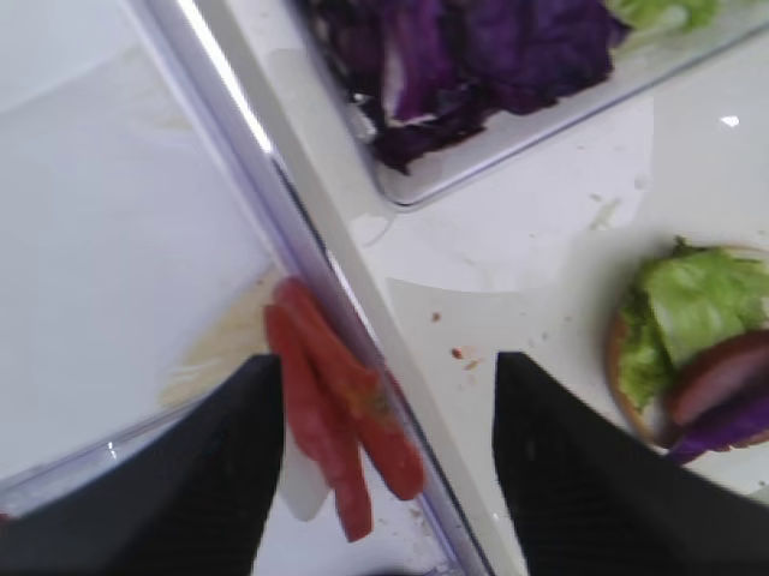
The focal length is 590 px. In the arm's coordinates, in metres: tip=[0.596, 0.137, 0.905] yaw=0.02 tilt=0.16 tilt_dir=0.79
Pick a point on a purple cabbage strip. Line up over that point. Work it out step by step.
Purple cabbage strip: at (733, 423)
Going straight down, the gripper lands at: (352, 253)
Error right in the picture ≈ 0.144 m
Error up in the picture ≈ -0.063 m
Picture right, in the arm's axes = (cos(yaw), sin(yaw)) = (cos(0.02), sin(0.02)) = (1.000, 0.020)
Picture up, in the arm's axes = (-sin(yaw), cos(yaw)) = (-0.020, 1.000)
Move = error right · picture right + error up · picture up = 0.144 · (1.000, 0.020) + (-0.063) · (-0.020, 1.000) = (0.145, -0.060) m
Target = tip + move = (0.596, 0.137) + (0.145, -0.060) = (0.741, 0.077) m
Length of the move = √(0.145² + (-0.060)²) = 0.157 m
Lined up before moving (within 0.02 m)? 0.157 ≥ 0.02, so no
